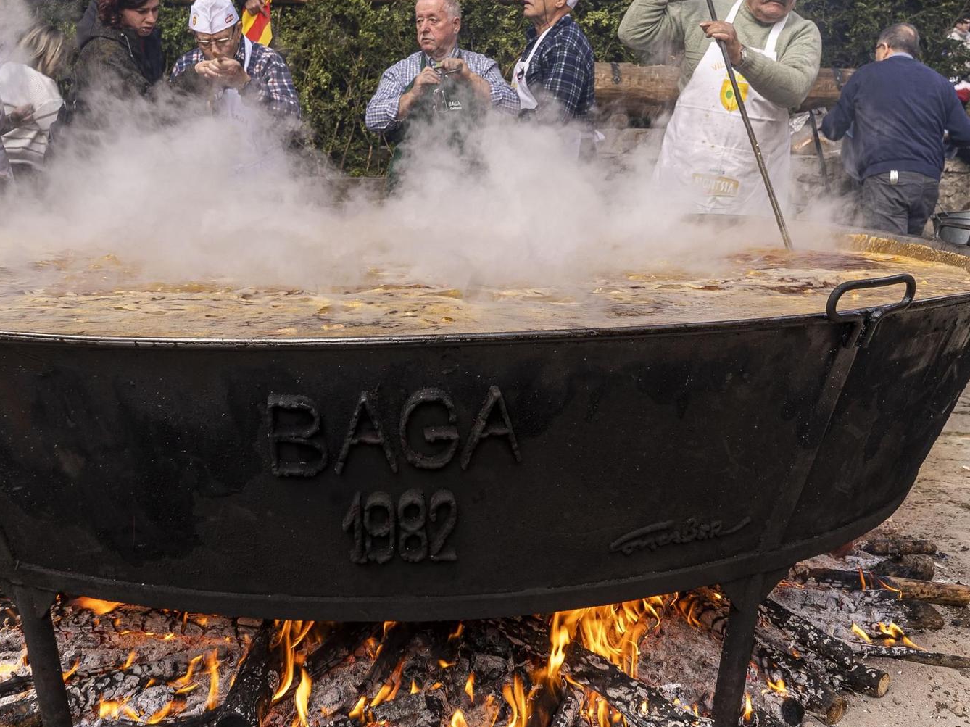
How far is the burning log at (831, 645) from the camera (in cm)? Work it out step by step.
Edge pixels: (761, 602), (886, 693)
Physical size ≈ 42.8 cm
Size in the image = sqrt((886 - 761)^2 + (693 - 602)^2) = 155 px
Focal length ≈ 980 px
Depth = focal length * physical size / size in the image = 980 * 42.8 / 155 = 270.6 cm
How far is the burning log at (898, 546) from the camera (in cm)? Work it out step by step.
Edge pixels: (858, 546), (937, 546)
Physical size ≈ 27.8 cm
Size in the image = 937 - 858 = 79 px
Depth = focal length * physical size / size in the image = 980 * 27.8 / 79 = 344.9 cm
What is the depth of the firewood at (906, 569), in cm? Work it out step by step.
Edge pixels: (868, 568), (934, 577)
Physical size ≈ 21.9 cm
Size in the image = sqrt((934 - 868)^2 + (577 - 568)^2) = 67 px
Depth = focal length * physical size / size in the image = 980 * 21.9 / 67 = 320.3 cm
